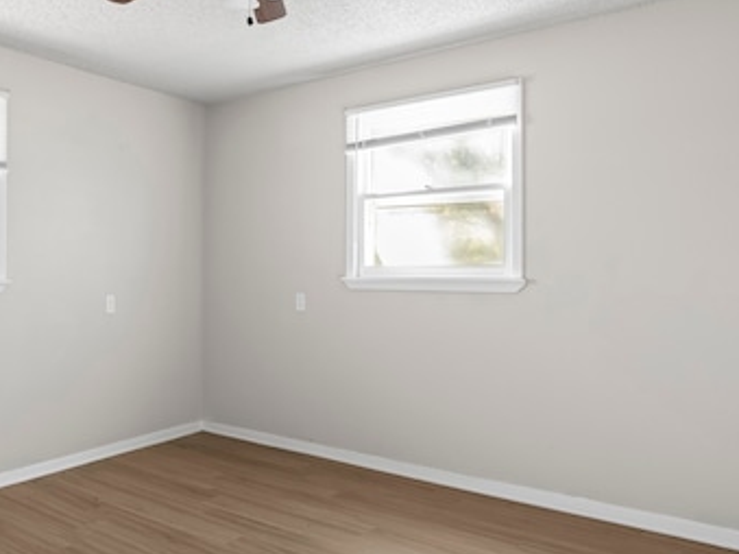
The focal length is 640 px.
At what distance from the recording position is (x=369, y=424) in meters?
4.21

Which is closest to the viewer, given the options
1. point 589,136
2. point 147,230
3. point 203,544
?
point 203,544

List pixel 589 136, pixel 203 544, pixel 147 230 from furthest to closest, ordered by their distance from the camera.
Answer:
pixel 147 230, pixel 589 136, pixel 203 544

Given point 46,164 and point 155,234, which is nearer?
point 46,164

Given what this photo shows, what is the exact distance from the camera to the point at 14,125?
3.47 meters

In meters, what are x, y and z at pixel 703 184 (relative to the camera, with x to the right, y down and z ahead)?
(1.51, -0.44, 3.38)

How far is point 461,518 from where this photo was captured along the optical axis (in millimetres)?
3449

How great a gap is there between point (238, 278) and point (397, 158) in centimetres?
149

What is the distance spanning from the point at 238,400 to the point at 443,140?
2380 mm

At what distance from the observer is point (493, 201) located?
3.92 m

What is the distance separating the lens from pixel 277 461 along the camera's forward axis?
422 cm

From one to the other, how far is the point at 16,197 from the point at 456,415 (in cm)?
291

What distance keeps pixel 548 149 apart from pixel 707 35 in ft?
2.71

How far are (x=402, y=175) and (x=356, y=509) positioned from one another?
2.02m

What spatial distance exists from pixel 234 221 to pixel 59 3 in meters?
2.14

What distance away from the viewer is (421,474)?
4.03m

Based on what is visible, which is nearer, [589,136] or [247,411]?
[589,136]

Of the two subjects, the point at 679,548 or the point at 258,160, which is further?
the point at 258,160

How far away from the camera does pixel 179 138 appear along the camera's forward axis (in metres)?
4.70

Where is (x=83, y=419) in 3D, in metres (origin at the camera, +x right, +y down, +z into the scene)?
(-1.87, 0.94, 3.92)

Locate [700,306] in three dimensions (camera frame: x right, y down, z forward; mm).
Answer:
(1502, 136, 3395)

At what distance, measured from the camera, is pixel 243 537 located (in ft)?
9.78

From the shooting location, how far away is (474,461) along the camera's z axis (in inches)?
153
